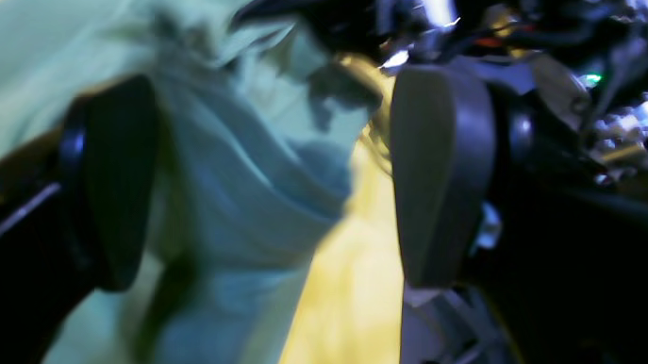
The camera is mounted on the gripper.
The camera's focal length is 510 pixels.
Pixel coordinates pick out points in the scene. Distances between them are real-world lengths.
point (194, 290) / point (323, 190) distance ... 10.1 cm.
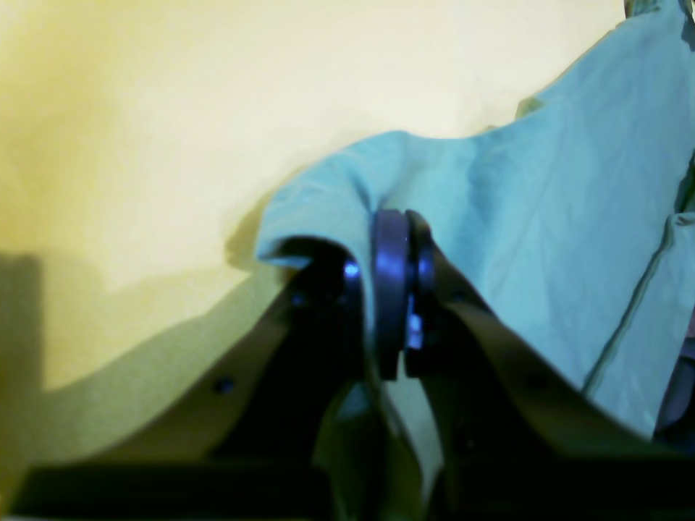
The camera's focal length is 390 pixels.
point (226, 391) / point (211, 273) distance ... 5.8 cm.
